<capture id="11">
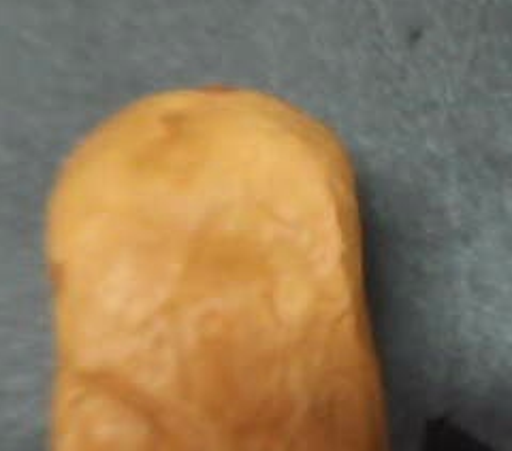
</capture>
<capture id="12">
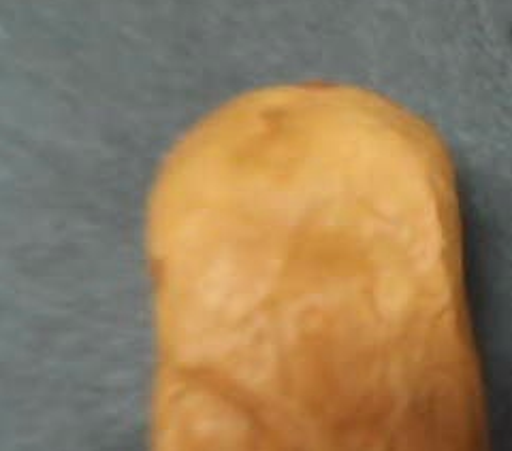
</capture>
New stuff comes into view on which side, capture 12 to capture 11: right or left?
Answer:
right
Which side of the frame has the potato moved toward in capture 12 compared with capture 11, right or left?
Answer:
right
